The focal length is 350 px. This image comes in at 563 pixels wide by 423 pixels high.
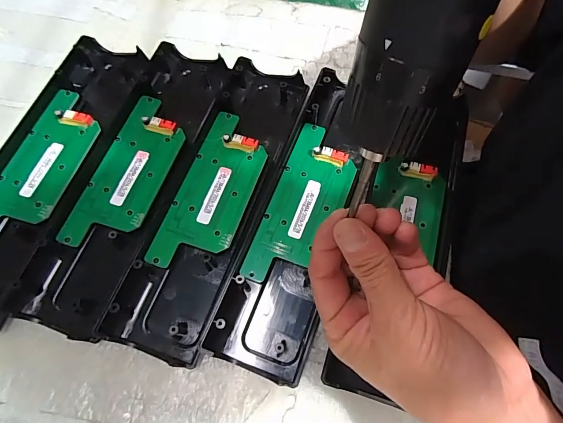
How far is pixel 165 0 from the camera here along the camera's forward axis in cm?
36.8

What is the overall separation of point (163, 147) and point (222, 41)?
0.131 metres

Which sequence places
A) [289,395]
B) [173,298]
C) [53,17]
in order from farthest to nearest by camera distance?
[53,17], [173,298], [289,395]

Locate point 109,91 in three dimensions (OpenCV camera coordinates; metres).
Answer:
(-0.153, -0.107, 0.317)

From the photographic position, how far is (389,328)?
146 mm

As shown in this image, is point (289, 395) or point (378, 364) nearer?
point (378, 364)

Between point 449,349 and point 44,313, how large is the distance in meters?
0.256

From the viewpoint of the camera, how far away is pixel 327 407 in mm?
225

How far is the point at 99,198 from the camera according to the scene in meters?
0.274

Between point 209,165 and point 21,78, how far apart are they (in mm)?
208

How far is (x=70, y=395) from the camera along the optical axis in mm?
234

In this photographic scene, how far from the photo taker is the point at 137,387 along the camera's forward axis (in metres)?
0.233

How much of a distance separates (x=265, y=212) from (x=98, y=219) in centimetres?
12.6

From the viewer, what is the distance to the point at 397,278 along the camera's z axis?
15.2 cm

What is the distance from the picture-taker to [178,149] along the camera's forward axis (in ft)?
0.953

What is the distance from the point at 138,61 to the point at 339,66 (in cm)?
18.7

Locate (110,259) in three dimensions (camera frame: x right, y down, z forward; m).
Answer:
(-0.124, 0.035, 0.259)

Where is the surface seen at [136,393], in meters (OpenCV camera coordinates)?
(-0.095, 0.119, 0.232)

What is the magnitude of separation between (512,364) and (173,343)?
0.198 m

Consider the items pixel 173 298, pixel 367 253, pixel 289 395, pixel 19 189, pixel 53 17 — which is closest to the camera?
pixel 367 253

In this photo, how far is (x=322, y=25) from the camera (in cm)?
34.9

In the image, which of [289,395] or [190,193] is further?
[190,193]

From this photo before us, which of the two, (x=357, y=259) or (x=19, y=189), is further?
(x=19, y=189)
